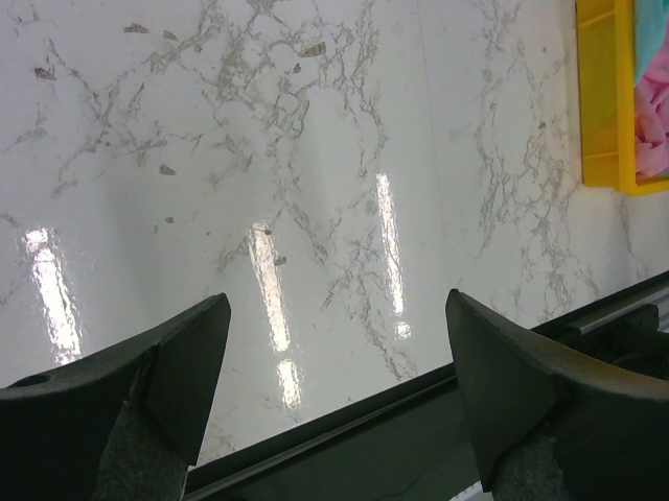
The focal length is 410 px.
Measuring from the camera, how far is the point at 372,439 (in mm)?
371

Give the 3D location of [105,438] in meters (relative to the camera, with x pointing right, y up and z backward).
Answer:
(-0.042, -0.033, -0.072)

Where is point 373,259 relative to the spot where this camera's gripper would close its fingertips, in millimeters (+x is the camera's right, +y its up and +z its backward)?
(31, 12, -212)

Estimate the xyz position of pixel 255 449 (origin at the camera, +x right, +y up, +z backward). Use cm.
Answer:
(-6.7, -15.6, -32.3)

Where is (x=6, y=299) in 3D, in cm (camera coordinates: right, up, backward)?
(-19.8, -2.8, -24.1)

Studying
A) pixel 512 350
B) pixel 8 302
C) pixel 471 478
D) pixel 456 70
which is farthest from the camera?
pixel 471 478

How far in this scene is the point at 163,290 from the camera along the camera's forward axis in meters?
0.282

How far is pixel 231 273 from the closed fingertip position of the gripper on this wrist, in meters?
0.173

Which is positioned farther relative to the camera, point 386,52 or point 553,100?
point 553,100

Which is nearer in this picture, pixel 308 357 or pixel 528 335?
pixel 528 335

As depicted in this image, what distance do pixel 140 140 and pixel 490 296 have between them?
358 millimetres

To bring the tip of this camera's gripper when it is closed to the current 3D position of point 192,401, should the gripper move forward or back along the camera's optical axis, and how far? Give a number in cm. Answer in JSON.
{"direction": "back", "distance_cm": 3.6}

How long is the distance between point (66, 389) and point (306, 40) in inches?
12.44

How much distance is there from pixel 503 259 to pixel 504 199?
0.209 ft

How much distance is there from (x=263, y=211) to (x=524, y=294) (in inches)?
12.41

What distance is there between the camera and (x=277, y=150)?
0.314 m

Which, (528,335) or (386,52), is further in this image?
(386,52)

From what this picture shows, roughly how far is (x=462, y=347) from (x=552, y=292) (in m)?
0.414

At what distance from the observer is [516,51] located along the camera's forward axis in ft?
1.411

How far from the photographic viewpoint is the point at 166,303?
0.283 meters

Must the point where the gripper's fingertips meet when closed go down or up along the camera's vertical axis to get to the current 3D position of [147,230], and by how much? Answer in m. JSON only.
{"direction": "up", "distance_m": 0.034}

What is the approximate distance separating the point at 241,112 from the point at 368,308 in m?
0.191

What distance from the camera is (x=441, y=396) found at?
1.341ft

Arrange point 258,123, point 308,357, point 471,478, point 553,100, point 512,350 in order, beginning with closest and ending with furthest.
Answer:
point 512,350
point 258,123
point 308,357
point 471,478
point 553,100

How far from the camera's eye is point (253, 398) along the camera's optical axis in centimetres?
31.8

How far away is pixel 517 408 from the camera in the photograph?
90 mm

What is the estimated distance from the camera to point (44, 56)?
242 mm
